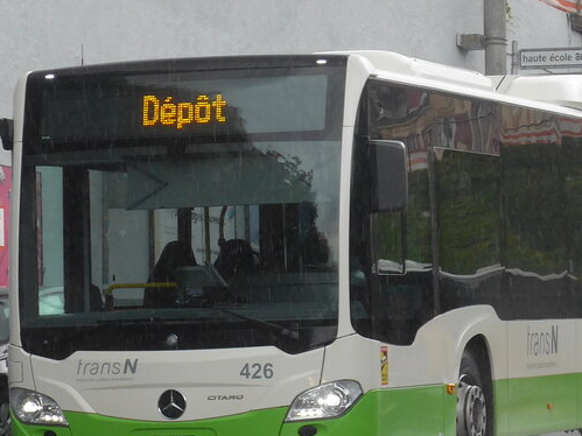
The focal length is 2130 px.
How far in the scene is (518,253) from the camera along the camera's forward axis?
51.9 ft

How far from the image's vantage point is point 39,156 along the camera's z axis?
13702 mm

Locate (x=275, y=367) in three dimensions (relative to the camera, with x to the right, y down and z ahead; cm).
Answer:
(-9, 92, 1304)

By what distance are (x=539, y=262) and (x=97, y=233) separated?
4.20 m

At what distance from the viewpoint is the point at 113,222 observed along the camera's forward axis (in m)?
13.4

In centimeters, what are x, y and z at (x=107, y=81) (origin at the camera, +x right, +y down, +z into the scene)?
(-118, -88, 1373)

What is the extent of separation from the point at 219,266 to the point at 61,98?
63.5 inches

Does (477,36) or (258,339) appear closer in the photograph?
(258,339)

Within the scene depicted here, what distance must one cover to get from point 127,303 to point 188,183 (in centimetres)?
84

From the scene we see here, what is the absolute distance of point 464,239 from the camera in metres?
14.9

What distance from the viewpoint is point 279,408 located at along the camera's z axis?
42.6ft

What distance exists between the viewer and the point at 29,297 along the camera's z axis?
535 inches

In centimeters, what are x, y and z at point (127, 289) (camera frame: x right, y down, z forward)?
(-102, 45, 1328)

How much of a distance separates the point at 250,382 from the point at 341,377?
56cm

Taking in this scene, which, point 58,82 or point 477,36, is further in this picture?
point 477,36

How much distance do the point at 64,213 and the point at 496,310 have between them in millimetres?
3508

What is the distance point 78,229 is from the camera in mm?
13477

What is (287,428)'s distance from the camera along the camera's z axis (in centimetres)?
1300

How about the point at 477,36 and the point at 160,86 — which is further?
the point at 477,36

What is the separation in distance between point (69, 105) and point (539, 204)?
4253 mm

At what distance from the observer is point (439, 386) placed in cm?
1430
